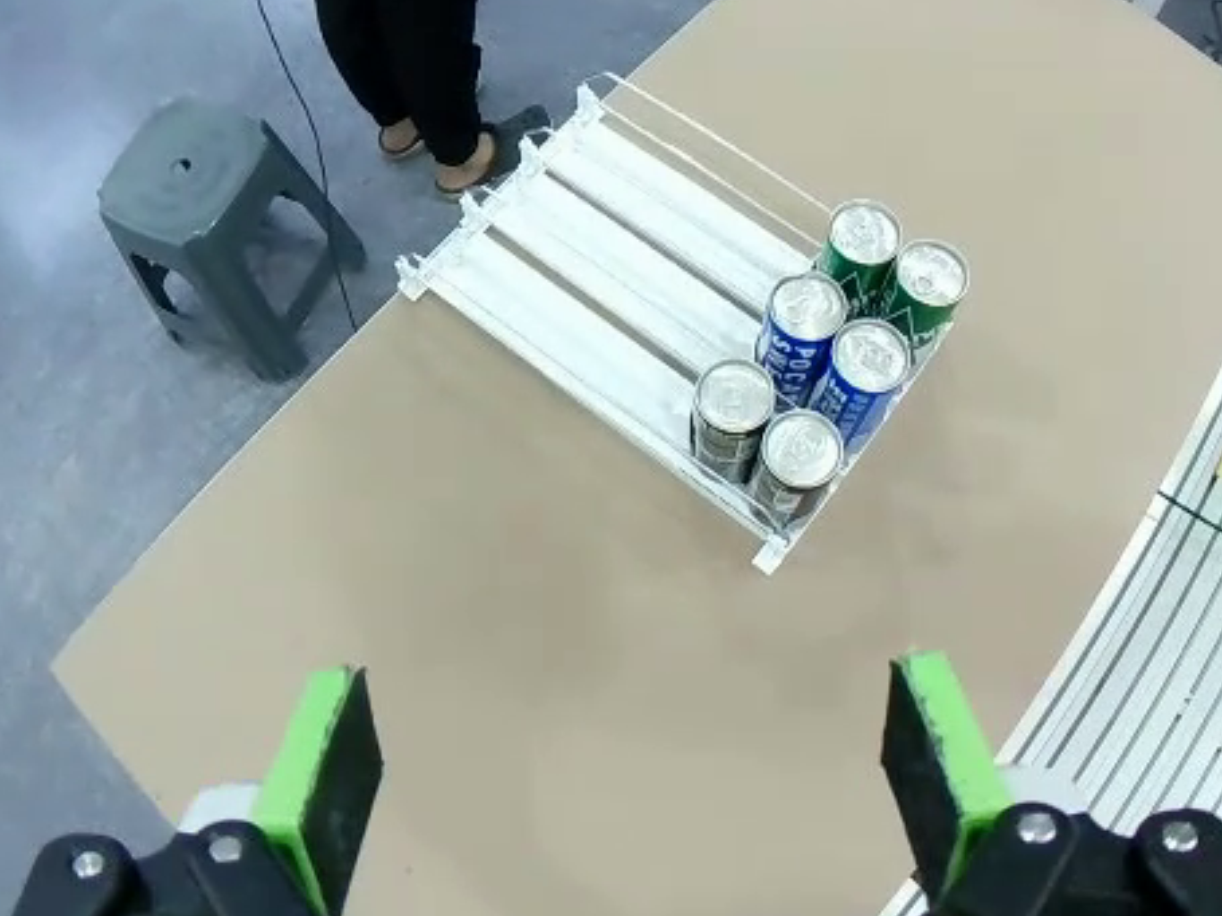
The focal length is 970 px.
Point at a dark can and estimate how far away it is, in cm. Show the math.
Location: (731, 396)
Endpoints: (693, 403), (760, 429)
Apparent span = √((760 − 693)² + (429 − 403)²) = 72 px
Physical span ≈ 4.6 cm
Distance from the camera = focal length × physical span / apparent span = 970 × 4.6 / 72 = 62.0 cm
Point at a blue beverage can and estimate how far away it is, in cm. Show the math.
Location: (809, 310)
Endpoints: (764, 325), (829, 352)
Apparent span = √((829 − 764)² + (352 − 325)²) = 70 px
Physical span ≈ 4.5 cm
Distance from the camera = focal length × physical span / apparent span = 970 × 4.5 / 70 = 62.4 cm
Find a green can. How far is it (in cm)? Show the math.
Location: (863, 235)
Endpoints: (825, 247), (889, 267)
Apparent span = √((889 − 825)² + (267 − 247)²) = 67 px
Physical span ≈ 4.5 cm
Distance from the camera = focal length × physical span / apparent span = 970 × 4.5 / 67 = 65.1 cm
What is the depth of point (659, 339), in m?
0.76
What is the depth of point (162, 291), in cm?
166.5
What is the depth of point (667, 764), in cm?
64.3
